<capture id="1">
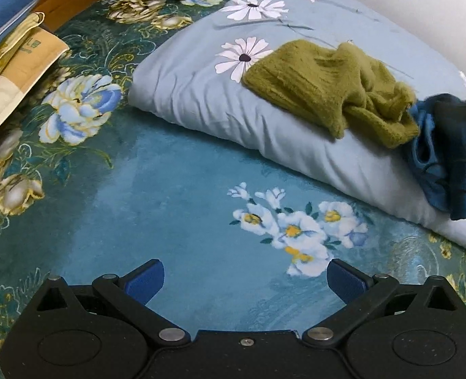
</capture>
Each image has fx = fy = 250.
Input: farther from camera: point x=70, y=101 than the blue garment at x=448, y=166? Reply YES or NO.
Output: YES
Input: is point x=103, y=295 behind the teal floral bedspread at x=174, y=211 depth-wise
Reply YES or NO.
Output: NO
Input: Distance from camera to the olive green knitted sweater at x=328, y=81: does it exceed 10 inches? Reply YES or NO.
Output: YES
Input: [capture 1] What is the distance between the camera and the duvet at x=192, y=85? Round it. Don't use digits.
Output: fifteen inches
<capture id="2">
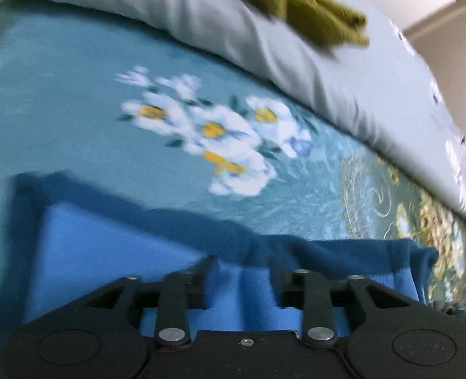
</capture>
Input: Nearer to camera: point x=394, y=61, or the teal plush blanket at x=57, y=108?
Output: the teal plush blanket at x=57, y=108
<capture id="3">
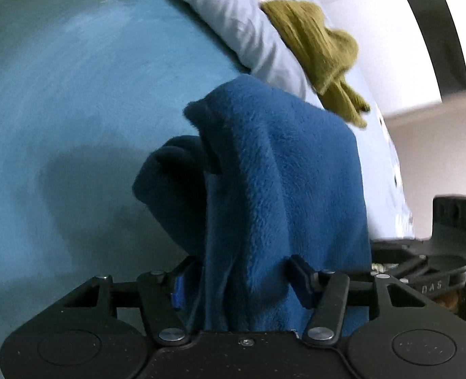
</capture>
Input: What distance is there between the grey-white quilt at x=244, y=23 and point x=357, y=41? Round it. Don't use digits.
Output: sixty inches
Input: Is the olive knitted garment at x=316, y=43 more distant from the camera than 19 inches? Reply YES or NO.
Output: NO
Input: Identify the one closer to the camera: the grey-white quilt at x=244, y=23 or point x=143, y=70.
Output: point x=143, y=70
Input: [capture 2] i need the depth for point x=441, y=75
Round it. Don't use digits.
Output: seventy-two inches
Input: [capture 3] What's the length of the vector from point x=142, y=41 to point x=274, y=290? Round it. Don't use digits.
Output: eleven inches
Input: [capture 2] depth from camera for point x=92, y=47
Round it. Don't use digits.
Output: nine inches
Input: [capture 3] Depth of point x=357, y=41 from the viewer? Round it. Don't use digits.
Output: fifty-three inches
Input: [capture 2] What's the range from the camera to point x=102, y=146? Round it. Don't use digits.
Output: eight inches
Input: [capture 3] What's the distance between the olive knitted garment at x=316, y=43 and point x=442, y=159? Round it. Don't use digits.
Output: one hundred fourteen inches
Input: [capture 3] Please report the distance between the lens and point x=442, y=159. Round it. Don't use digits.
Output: eighty-five inches
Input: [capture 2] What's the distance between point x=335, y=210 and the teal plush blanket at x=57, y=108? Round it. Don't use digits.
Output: thirteen inches
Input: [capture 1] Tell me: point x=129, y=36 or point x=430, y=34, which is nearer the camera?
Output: point x=129, y=36
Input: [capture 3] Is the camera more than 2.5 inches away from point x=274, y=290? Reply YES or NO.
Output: YES
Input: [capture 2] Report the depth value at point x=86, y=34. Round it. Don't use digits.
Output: eight inches
